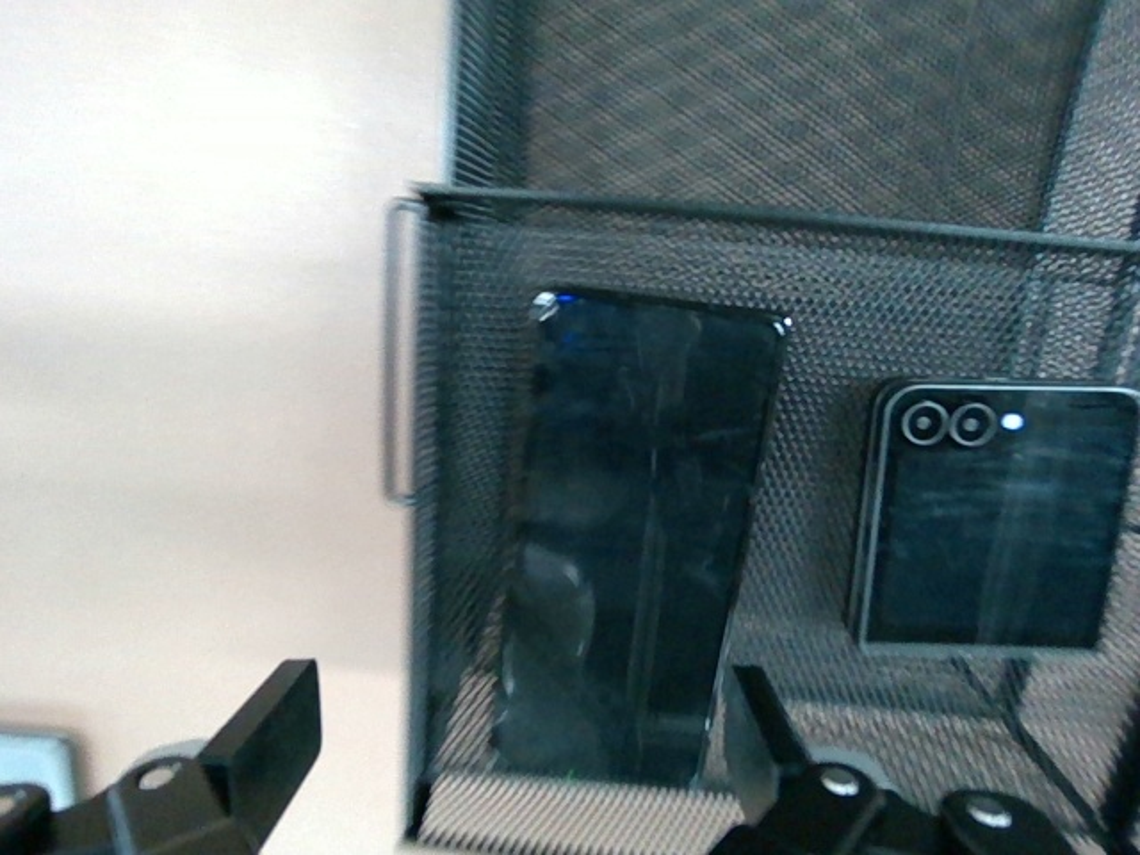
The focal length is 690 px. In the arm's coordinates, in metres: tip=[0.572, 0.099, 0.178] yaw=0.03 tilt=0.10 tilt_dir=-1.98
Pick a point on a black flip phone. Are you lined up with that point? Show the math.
Black flip phone: pixel (998, 517)
Where the gripper would land: (544, 588)
Offset right in the picture ≈ 0.132 m
Offset up in the picture ≈ 0.025 m
Picture right, in the arm's axes = (cos(yaw), sin(yaw)) = (cos(0.03), sin(0.03)) = (1.000, 0.030)
Picture up, in the arm's axes = (-sin(yaw), cos(yaw)) = (-0.030, 1.000)
Move = offset right · picture right + offset up · picture up = 0.132 · (1.000, 0.030) + 0.025 · (-0.030, 1.000) = (0.131, 0.029) m
New position = tip + move = (0.572, 0.099) + (0.131, 0.029) = (0.703, 0.128) m
Distance to move = √(0.131² + 0.029²) = 0.134 m
Lined up (within 0.02 m)? 0.134 ≥ 0.02, so no
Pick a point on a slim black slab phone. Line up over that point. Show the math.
Slim black slab phone: pixel (633, 608)
Where the gripper would land: (544, 588)
Offset right in the picture ≈ 0.027 m
Offset up in the picture ≈ -0.006 m
Picture right, in the arm's axes = (cos(yaw), sin(yaw)) = (cos(0.03), sin(0.03)) = (1.000, 0.030)
Picture up, in the arm's axes = (-sin(yaw), cos(yaw)) = (-0.030, 1.000)
Move = offset right · picture right + offset up · picture up = 0.027 · (1.000, 0.030) + (-0.006) · (-0.030, 1.000) = (0.027, -0.005) m
New position = tip + move = (0.572, 0.099) + (0.027, -0.005) = (0.599, 0.094) m
Distance to move = √(0.027² + (-0.005)²) = 0.027 m
Lined up to begin with (within 0.02 m)? 0.027 ≥ 0.02, so no
